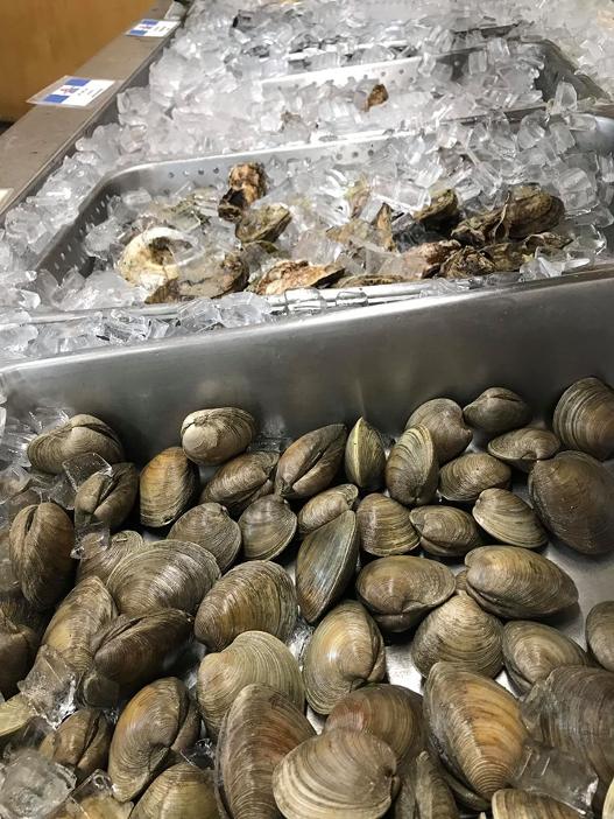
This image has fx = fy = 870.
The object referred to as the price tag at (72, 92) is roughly 10 cm long.
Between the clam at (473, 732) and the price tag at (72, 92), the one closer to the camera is the clam.
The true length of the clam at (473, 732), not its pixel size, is 8 cm.
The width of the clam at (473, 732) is 5 cm.
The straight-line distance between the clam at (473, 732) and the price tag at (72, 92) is 84 cm.
